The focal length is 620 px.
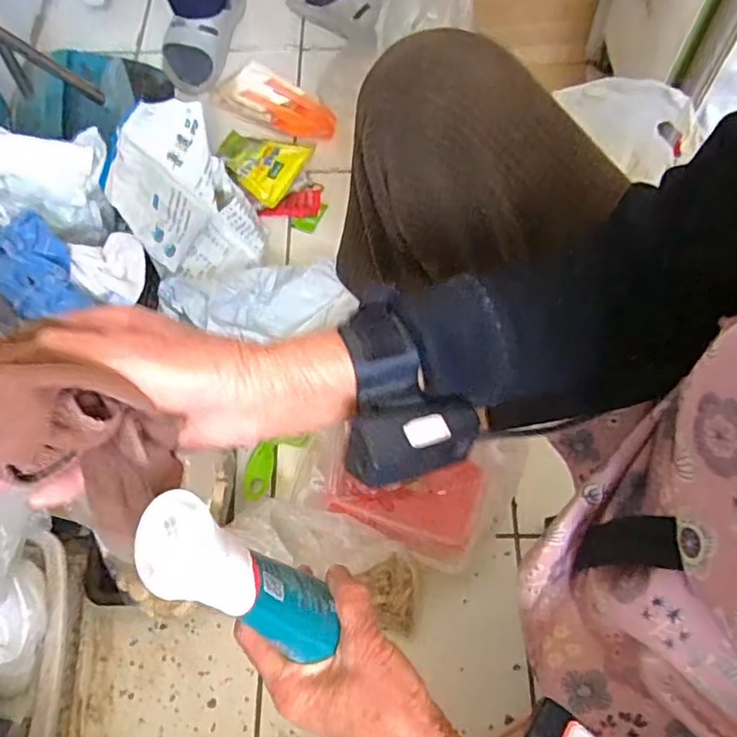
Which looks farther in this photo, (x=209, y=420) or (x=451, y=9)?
(x=451, y=9)

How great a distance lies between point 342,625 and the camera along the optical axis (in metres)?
0.345

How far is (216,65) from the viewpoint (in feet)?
4.002

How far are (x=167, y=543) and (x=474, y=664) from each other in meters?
0.541

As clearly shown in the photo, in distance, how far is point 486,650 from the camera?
2.299ft

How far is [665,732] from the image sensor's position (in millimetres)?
364

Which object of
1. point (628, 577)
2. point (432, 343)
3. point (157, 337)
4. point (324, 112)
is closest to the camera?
point (157, 337)

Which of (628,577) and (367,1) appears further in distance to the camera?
(367,1)

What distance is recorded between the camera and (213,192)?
0.855 meters

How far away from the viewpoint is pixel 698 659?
328 mm

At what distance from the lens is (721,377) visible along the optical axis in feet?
0.770

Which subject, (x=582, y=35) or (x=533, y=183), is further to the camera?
(x=582, y=35)

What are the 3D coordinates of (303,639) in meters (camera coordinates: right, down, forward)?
(-0.036, 0.148, 0.326)

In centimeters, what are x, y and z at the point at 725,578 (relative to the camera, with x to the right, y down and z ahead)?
(13.9, 8.3, 24.0)

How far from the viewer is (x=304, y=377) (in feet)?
1.020

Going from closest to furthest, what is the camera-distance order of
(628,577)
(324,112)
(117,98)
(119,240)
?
(628,577) < (119,240) < (117,98) < (324,112)

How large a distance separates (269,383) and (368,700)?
0.569 ft

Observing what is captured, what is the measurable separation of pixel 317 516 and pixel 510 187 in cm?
44.1

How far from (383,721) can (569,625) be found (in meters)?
0.198

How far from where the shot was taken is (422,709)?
312 millimetres

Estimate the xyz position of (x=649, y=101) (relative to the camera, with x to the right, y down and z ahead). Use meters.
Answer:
(0.302, -0.284, 0.708)

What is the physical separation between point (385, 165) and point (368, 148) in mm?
21

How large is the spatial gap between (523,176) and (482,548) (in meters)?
0.454
